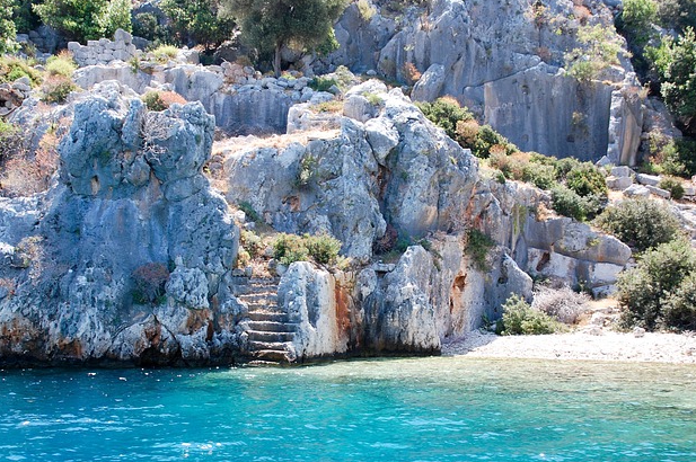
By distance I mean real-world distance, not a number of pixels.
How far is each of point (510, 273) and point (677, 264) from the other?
19.4 ft

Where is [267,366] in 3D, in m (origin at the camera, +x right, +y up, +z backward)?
(-2.17, -3.67, -19.87)

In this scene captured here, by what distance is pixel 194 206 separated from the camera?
22.0 meters

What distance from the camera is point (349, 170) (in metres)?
25.3

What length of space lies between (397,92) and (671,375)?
1617 cm

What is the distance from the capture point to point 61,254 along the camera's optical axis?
67.5 ft

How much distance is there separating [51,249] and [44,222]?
96 centimetres

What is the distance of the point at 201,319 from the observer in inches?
800

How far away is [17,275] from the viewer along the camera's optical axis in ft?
66.3

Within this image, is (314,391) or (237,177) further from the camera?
(237,177)

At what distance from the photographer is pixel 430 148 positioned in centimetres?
2691

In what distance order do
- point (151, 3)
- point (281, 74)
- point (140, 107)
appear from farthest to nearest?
point (151, 3), point (281, 74), point (140, 107)

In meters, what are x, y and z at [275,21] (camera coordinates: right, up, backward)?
(-3.66, 10.62, -37.27)

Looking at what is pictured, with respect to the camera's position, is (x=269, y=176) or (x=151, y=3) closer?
(x=269, y=176)

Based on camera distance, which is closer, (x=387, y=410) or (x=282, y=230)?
(x=387, y=410)

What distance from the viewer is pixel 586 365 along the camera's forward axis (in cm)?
2072

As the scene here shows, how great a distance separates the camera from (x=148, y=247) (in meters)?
21.3

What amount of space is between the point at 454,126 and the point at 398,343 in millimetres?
15671

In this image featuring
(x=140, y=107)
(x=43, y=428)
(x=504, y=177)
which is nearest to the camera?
(x=43, y=428)

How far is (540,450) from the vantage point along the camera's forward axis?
1219cm

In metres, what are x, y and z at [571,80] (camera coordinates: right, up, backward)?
(12.81, 8.64, -42.08)

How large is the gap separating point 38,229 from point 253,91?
621 inches

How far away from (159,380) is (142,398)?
2014mm
